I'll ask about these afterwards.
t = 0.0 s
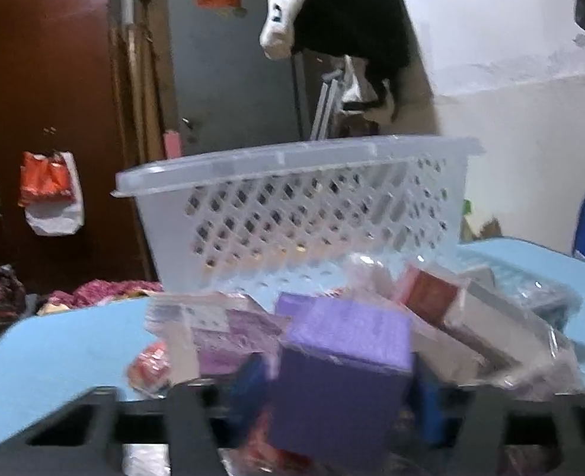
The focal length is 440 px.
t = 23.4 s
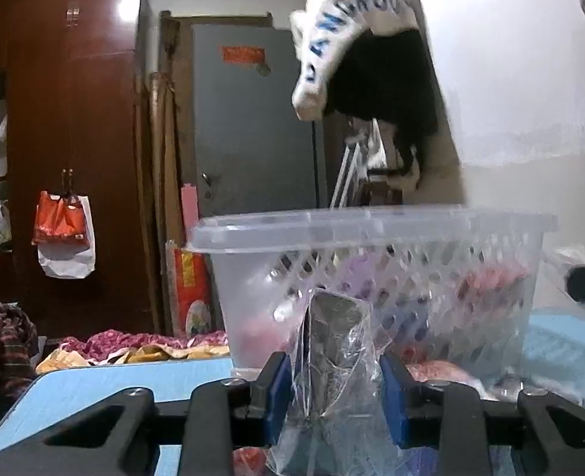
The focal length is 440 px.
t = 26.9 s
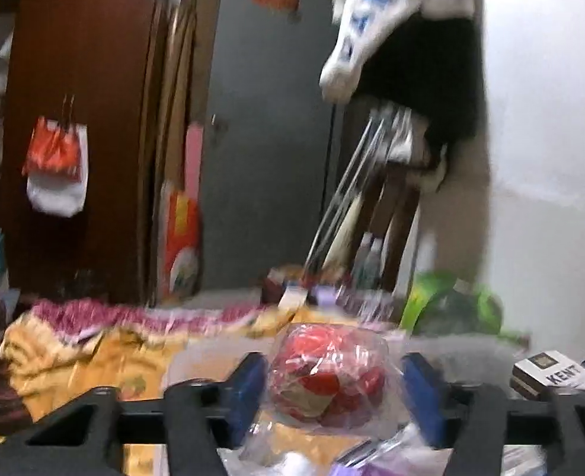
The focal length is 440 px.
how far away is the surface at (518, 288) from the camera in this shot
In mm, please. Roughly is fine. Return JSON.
{"result_mm": 996}
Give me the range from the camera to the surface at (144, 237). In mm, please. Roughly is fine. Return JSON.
{"result_mm": 2299}
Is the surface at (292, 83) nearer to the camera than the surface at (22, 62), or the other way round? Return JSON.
{"result": "surface at (22, 62)"}
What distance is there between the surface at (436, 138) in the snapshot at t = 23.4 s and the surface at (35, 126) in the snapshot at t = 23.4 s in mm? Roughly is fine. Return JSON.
{"result_mm": 2023}
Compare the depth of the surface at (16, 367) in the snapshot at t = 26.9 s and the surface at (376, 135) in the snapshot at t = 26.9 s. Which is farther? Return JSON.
{"result": "surface at (376, 135) in the snapshot at t = 26.9 s"}
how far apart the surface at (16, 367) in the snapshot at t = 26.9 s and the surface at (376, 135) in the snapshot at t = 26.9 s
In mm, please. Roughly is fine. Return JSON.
{"result_mm": 1465}
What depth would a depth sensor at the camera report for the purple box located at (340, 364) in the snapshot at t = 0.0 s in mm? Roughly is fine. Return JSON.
{"result_mm": 117}
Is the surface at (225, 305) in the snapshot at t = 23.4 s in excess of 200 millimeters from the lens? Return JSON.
{"result": true}
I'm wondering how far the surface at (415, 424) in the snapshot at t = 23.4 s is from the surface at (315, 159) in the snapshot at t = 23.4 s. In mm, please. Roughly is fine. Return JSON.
{"result_mm": 2761}
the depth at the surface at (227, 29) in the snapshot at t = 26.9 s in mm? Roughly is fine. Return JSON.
{"result_mm": 2294}
